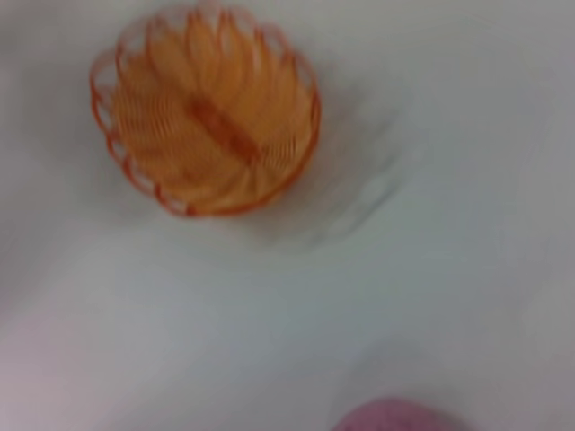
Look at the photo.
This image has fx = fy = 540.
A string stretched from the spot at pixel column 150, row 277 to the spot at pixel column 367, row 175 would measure 151 millimetres.
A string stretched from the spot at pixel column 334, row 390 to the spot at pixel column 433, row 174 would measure 132 millimetres.
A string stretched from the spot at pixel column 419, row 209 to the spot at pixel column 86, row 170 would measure 247 millimetres.
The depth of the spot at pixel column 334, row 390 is 283 millimetres.
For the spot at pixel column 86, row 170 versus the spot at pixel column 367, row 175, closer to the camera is the spot at pixel column 367, row 175.
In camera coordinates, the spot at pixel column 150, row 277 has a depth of 348 millimetres.
